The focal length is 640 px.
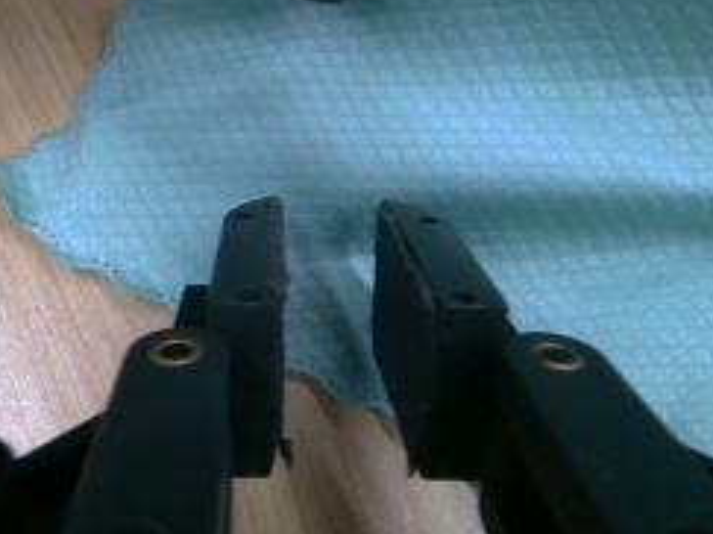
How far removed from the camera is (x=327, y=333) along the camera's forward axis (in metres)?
0.108

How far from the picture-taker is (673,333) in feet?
0.393

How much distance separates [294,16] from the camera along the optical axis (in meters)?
0.121

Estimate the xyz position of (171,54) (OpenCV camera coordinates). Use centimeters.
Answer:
(-3.8, -4.3, 12.4)

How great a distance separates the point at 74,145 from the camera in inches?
4.67

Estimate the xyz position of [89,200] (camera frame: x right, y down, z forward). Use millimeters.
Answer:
(-50, -12, 115)

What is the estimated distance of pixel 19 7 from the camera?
131mm

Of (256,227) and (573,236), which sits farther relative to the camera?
(573,236)

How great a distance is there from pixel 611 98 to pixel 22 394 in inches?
4.57

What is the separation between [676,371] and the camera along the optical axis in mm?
117

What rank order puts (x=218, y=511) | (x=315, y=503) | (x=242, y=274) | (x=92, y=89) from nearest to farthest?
(x=218, y=511), (x=242, y=274), (x=315, y=503), (x=92, y=89)

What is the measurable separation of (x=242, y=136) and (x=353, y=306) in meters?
0.040

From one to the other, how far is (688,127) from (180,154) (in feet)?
0.306

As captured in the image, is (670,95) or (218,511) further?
(670,95)

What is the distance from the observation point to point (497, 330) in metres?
0.070

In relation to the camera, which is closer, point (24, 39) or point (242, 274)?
point (242, 274)

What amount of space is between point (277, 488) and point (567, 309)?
2.20 inches

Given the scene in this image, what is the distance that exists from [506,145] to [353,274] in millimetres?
38

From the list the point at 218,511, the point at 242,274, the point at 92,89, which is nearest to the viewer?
the point at 218,511

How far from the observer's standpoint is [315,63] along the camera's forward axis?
0.395 feet

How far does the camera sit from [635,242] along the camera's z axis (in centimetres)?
12.4

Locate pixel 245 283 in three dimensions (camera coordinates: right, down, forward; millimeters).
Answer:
(-13, 2, 73)

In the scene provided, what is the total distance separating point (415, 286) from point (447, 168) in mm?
41
